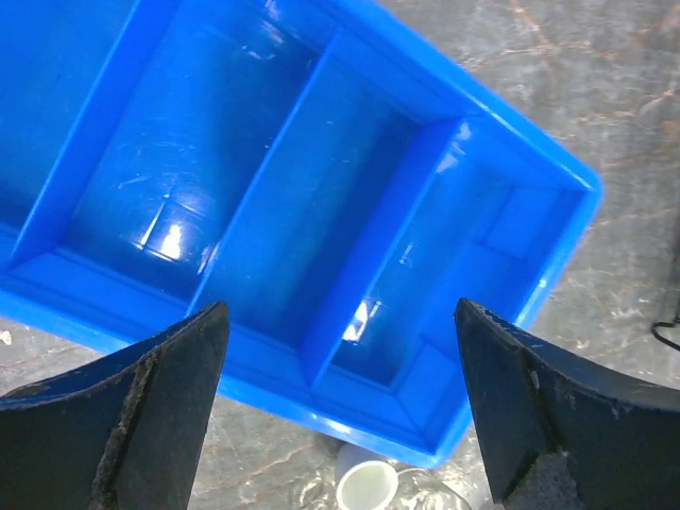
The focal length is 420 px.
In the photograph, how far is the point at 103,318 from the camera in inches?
7.70

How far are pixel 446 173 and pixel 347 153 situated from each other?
0.245 ft

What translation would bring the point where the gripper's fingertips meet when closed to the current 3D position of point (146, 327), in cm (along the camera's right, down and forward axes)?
(-9.9, 1.7, 6.0)

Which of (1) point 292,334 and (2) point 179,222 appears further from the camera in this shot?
(1) point 292,334

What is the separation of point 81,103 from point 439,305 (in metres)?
0.267

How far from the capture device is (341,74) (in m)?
0.266

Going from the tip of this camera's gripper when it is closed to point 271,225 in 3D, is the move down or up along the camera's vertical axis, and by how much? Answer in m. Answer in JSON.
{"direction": "up", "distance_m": 0.039}

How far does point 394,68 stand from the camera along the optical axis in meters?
0.221

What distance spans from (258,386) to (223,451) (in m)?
0.127

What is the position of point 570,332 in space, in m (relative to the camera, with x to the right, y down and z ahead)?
(0.197, 0.066, 0.363)

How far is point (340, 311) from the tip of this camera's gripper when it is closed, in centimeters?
11.2

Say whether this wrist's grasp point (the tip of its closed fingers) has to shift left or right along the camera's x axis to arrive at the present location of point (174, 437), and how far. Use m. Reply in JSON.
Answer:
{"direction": "left", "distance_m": 0.040}

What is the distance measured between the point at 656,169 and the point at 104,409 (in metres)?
0.425

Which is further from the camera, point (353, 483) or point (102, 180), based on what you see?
point (353, 483)

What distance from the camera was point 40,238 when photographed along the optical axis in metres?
0.213

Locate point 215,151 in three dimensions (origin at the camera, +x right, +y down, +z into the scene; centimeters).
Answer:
(-8.1, -6.6, 25.8)

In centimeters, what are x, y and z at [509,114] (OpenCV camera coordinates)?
(8.6, -7.5, 21.7)

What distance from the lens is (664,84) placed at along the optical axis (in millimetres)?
334

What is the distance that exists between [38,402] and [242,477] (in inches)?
11.48

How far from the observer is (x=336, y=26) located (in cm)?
21.0

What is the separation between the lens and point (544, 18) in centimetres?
29.6

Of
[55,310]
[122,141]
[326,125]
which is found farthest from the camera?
[326,125]

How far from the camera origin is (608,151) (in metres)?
0.333

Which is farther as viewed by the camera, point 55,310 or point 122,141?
point 122,141

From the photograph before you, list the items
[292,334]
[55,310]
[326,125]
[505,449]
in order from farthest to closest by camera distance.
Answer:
[292,334] > [326,125] > [55,310] > [505,449]

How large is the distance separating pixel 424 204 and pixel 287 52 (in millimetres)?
136

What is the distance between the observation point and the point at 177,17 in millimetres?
237
